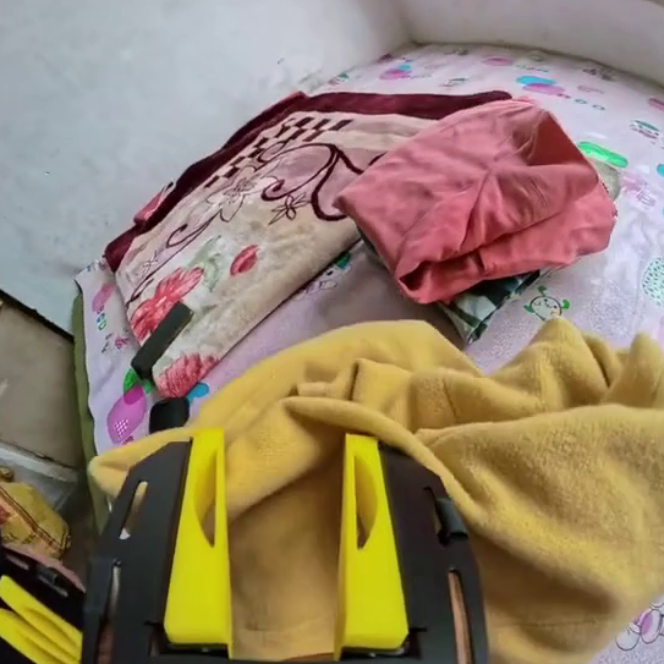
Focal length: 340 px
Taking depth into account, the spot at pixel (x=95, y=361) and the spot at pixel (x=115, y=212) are 3.3 feet apart.
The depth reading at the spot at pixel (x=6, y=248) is 4.3 feet.
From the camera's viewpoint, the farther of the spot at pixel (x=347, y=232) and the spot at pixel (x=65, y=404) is the spot at pixel (x=65, y=404).
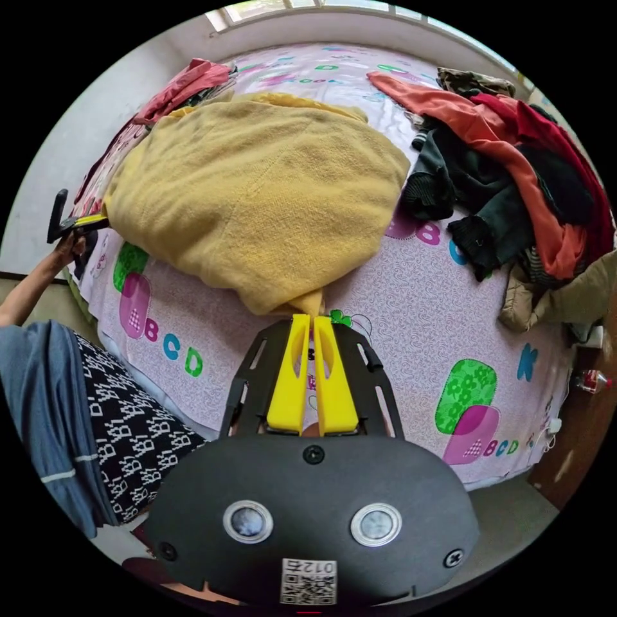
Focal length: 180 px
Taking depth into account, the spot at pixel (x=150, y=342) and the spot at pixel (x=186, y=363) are 0.4 feet apart.
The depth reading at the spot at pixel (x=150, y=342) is 1.1 feet.
